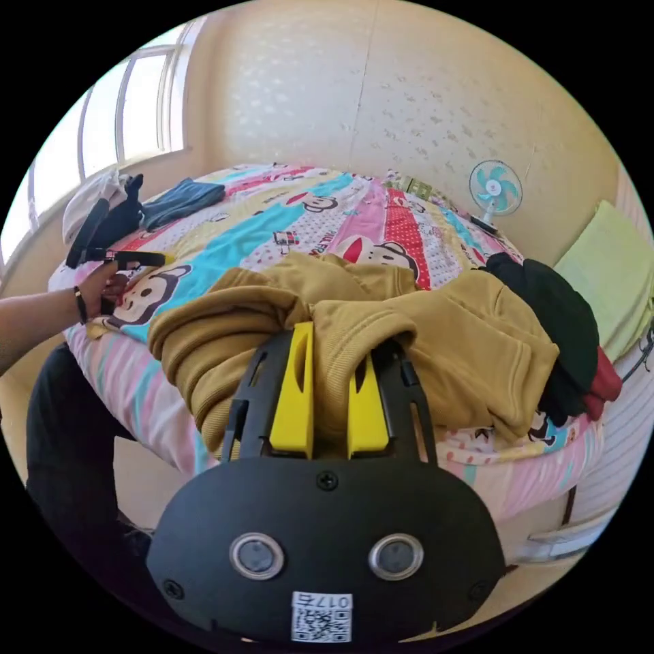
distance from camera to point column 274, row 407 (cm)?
Estimated at 7.1 cm.
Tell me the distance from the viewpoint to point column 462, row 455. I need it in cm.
About 13.1 cm.
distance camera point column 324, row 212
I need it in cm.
The depth is 46.2 cm.
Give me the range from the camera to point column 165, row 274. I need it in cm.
Roughly 23.2 cm.
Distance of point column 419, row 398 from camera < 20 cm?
yes
